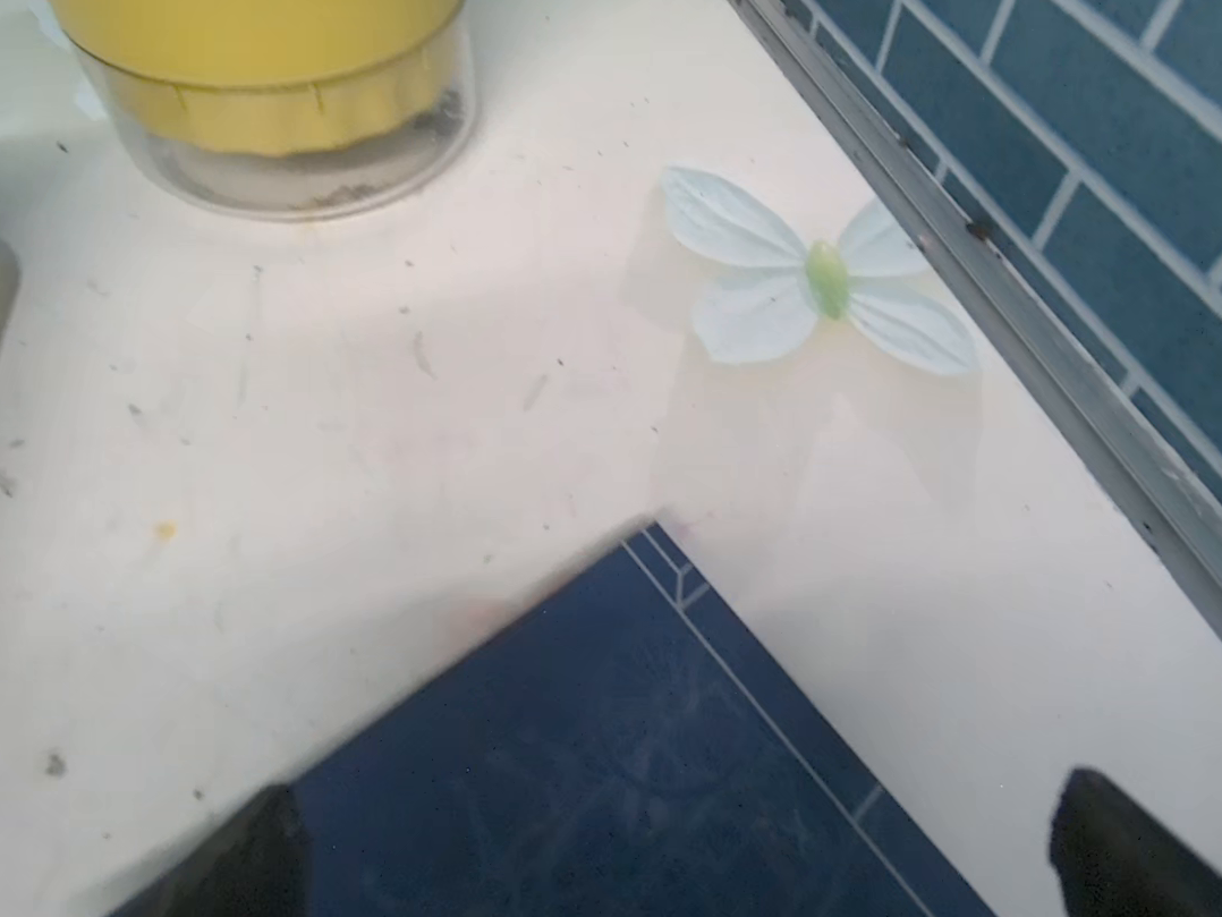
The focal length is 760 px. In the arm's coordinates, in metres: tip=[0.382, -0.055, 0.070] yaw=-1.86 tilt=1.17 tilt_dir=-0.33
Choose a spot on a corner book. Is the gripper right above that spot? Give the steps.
Corner book: pixel (620, 784)
Where the gripper would land: (633, 872)
Offset right in the image ≈ -0.002 m
Offset up in the image ≈ 0.013 m
Image right, in the arm's axes = (cos(yaw), sin(yaw)) = (cos(-1.86), sin(-1.86)) = (-0.285, -0.958)
Image up, in the arm's axes = (-sin(yaw), cos(yaw)) = (0.958, -0.285)
Move = offset right × image right + offset up × image up = -0.002 × (-0.285, -0.958) + 0.013 × (0.958, -0.285) = (0.013, -0.002) m
Target = tip + move = (0.382, -0.055) + (0.013, -0.002) = (0.395, -0.057) m
Distance to move = √(0.013² + (-0.002)²) = 0.013 m
Lined up (within 0.02 m)? 0.013 < 0.02, so yes
